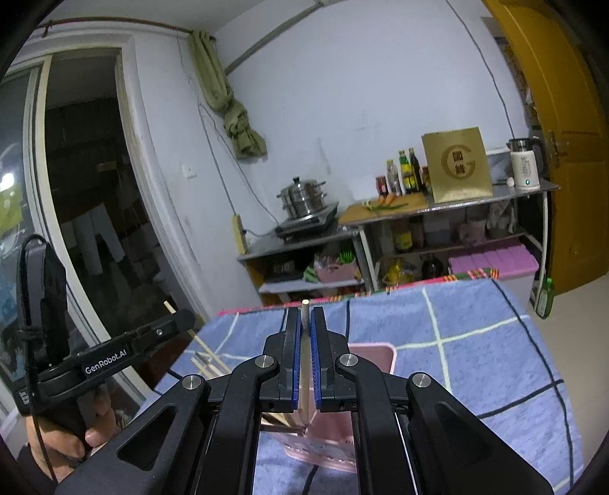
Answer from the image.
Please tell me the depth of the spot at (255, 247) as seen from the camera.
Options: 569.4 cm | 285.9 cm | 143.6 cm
143.6 cm
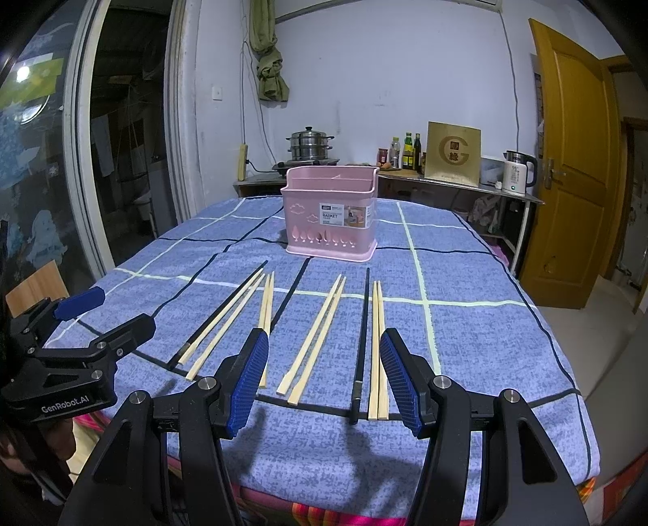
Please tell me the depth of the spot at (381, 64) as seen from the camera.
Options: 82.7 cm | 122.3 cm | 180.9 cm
122.3 cm
